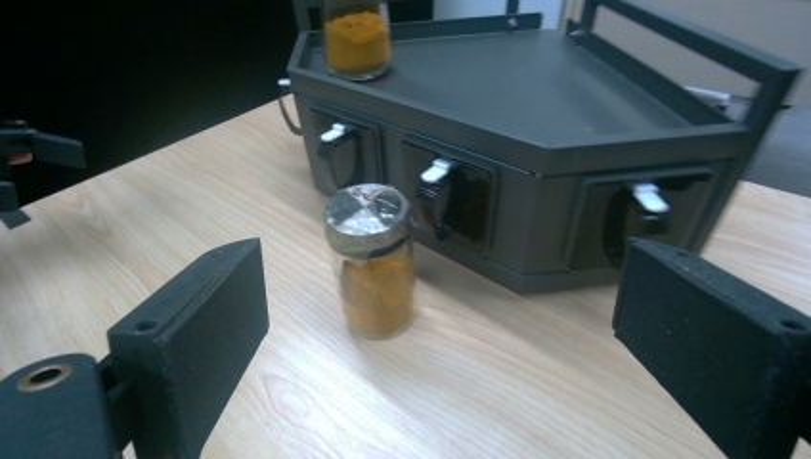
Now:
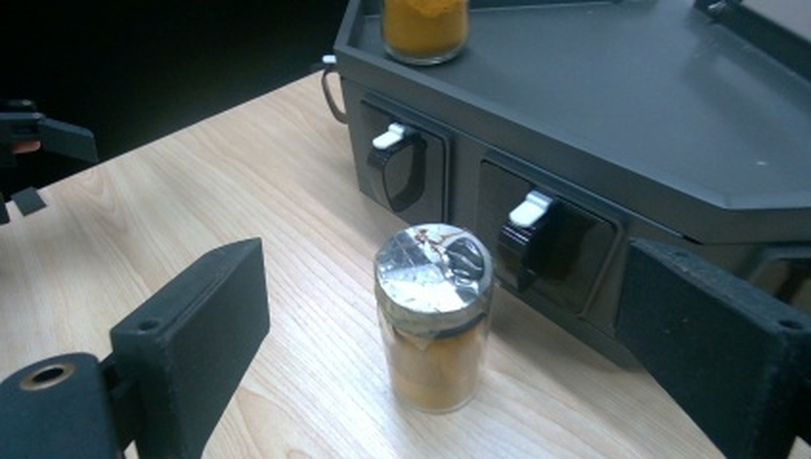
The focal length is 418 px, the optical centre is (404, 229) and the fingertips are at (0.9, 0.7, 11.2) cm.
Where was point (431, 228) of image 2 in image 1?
[364, 186]
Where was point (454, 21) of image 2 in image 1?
[379, 47]
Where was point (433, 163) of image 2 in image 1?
[368, 149]
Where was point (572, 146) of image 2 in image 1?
[462, 122]
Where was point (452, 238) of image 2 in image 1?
[379, 191]
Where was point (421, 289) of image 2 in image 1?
[356, 222]
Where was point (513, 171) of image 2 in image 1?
[424, 146]
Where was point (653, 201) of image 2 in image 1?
[514, 152]
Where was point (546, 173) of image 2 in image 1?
[445, 144]
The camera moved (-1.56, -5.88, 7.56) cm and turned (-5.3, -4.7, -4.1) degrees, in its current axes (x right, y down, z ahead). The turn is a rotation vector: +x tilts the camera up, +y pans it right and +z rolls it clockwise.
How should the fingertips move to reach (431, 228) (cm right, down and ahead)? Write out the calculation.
In image 1: (364, 186)
Lens distortion: small
Corrected for the turn = (364, 186) rotated by (5.3, 4.7, 4.1) degrees = (403, 145)
Parallax in y = 145 - 228 = -83 px
Pixels from centre = 145 - 229 = -84 px
Depth = (focal length * move down - pixels from centre * move ahead) / parallax = (418 * (-5.88) - (-84) * 7.56) / (-83) = (-2457.84 - (-635.04)) / (-83) = -1822.8 / (-83) = 22.0 cm
Right of the camera = (x - centre x) * depth / focal length = (431 - 404) * 22.0 / 418 = 1.4 cm
Down from the camera = (y - centre y) * depth / focal length = (228 - 229) * 22.0 / 418 = -0.1 cm
From the fingertips = (right, down, depth) - fingertips = (1.4, -0.1, 22.0) - (0.9, 0.7, 11.2) = (0.5, -0.8, 10.8) cm
Between the fingers? no
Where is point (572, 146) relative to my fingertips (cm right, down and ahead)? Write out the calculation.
In image 1: (462, 122)
Lens distortion: small
Corrected for the turn = (462, 122) rotated by (5.3, 4.7, 4.1) degrees = (509, 84)
Parallax in x = 509 - 572 = -63 px
Pixels from centre = 509 - 404 = 105 px
Depth = (focal length * move right - pixels from centre * move ahead) / parallax = (418 * (-1.56) - 105 * 7.56) / (-63) = (-652.08 - 793.8) / (-63) = -1445.88 / (-63) = 23.0 cm
Right of the camera = (x - centre x) * depth / focal length = (572 - 404) * 23.0 / 418 = 9.2 cm
Down from the camera = (y - centre y) * depth / focal length = (146 - 229) * 23.0 / 418 = -4.6 cm
From the fingertips = (right, down, depth) - fingertips = (9.2, -4.6, 23.0) - (0.9, 0.7, 11.2) = (8.3, -5.3, 11.8) cm
Between the fingers? no
